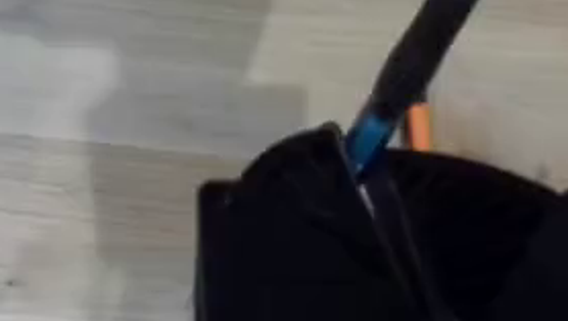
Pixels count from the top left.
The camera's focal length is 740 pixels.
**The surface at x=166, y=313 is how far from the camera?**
15.1 in

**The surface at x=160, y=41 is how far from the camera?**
14.6 in

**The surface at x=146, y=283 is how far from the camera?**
14.9 in

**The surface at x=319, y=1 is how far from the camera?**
15.3 in

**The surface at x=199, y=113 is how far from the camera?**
14.9 in

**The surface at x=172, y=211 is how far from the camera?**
14.9 in

